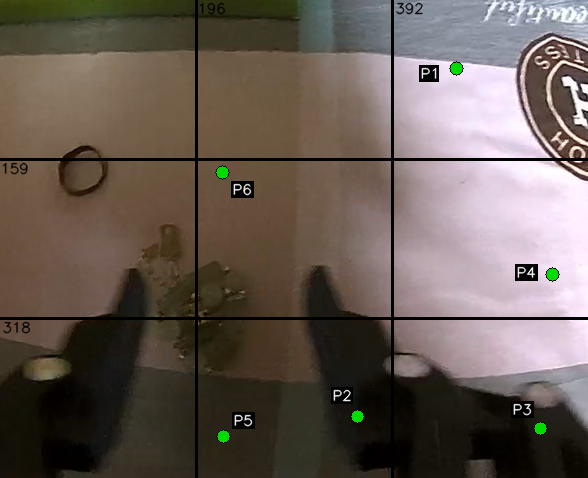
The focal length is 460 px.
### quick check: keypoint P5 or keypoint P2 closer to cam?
keypoint P2

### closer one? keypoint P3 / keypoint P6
keypoint P3

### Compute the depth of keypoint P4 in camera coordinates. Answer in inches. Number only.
6.5

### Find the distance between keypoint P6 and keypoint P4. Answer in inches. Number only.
5.4

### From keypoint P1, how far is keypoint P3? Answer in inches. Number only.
6.4

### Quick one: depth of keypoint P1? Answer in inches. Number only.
7.4

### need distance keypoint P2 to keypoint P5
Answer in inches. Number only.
3.3

